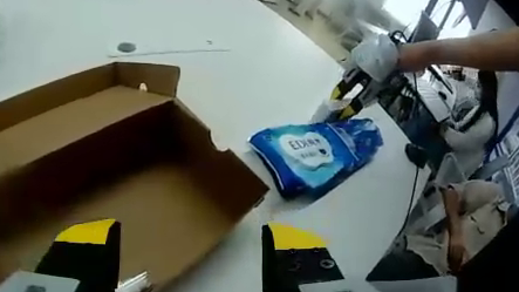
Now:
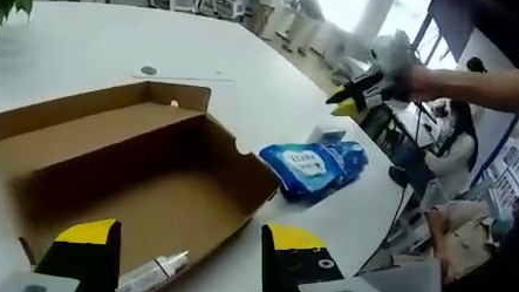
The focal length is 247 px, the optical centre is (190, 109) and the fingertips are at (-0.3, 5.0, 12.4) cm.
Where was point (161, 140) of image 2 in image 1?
[129, 131]
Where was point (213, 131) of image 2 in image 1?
[185, 121]
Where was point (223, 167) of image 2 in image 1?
[200, 165]
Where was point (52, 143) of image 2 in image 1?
[14, 145]
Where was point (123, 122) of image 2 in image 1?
[89, 113]
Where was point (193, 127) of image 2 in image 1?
[163, 115]
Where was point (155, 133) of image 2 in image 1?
[121, 124]
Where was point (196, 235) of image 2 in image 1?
[176, 244]
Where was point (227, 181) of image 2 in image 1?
[207, 182]
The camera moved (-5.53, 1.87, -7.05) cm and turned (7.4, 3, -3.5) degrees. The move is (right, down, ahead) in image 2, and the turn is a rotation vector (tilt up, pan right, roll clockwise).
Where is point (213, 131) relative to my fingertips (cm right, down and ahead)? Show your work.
Match in image 1: (185, 121)
Lens distortion: small
Corrected for the turn = (185, 121) rotated by (-7.4, -3, 3.5) degrees = (170, 153)
Parallax in x = 170 - 213 = -43 px
Pixels from centre = 170 - 190 = -20 px
Depth = (focal length * move right - pixels from centre * move ahead) / parallax = (247 * (-5.53) - (-20) * (-7.05)) / (-43) = (-1365.91 - 141) / (-43) = -1506.91 / (-43) = 35.0 cm
Right of the camera = (x - centre x) * depth / focal length = (213 - 190) * 35.0 / 247 = 3.3 cm
Down from the camera = (y - centre y) * depth / focal length = (131 - 109) * 35.0 / 247 = 3.1 cm
From the fingertips = (right, down, depth) - fingertips = (3.3, 3.1, 35.0) - (-0.3, 5.0, 12.4) = (3.6, -1.9, 22.6) cm
Between the fingers? no
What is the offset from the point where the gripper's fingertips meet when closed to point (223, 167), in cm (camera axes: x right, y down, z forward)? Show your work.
Match in image 1: (200, 165)
Lens distortion: small
Corrected for the turn = (200, 165) rotated by (-7.4, -3, 3.5) degrees = (183, 200)
Parallax in x = 183 - 223 = -40 px
Pixels from centre = 183 - 190 = -7 px
Depth = (focal length * move right - pixels from centre * move ahead) / parallax = (247 * (-5.53) - (-7) * (-7.05)) / (-40) = (-1365.91 - 49.35) / (-40) = -1415.26 / (-40) = 35.4 cm
Right of the camera = (x - centre x) * depth / focal length = (223 - 190) * 35.4 / 247 = 4.7 cm
Down from the camera = (y - centre y) * depth / focal length = (167 - 109) * 35.4 / 247 = 8.3 cm
From the fingertips = (right, down, depth) - fingertips = (4.7, 8.3, 35.4) - (-0.3, 5.0, 12.4) = (5.0, 3.3, 23.0) cm
Between the fingers? no
